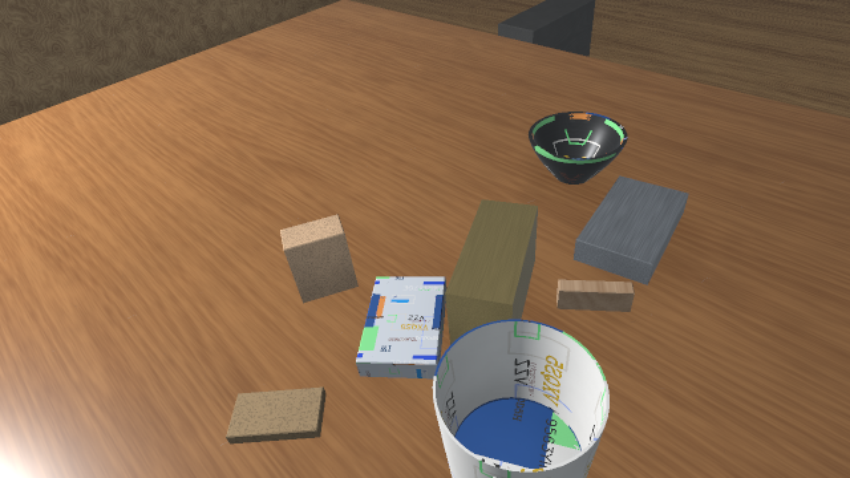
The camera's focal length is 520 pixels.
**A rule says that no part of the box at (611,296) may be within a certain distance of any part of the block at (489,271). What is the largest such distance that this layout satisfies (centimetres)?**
2.5 cm

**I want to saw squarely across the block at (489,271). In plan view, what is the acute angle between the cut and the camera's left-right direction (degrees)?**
23°

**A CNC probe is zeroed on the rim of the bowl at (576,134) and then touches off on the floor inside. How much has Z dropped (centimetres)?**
4.5 cm

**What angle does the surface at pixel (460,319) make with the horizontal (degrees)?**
90°

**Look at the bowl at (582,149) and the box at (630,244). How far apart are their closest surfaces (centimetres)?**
1.6 cm

